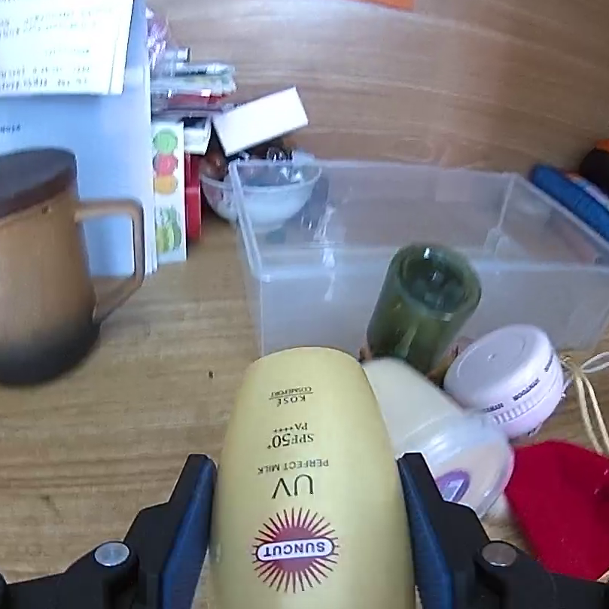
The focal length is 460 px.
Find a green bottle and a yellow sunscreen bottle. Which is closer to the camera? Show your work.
Green bottle: at (425, 302), depth ≈ 18.2 cm
Yellow sunscreen bottle: at (311, 525), depth ≈ 9.0 cm
Depths: 9.0 < 18.2
Closer to the camera: yellow sunscreen bottle
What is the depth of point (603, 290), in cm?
26.7
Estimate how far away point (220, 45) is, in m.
0.346
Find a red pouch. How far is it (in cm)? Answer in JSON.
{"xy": [570, 514], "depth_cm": 18.5}
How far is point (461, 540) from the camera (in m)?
0.080
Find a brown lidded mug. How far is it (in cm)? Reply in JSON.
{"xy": [15, 269], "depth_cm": 18.9}
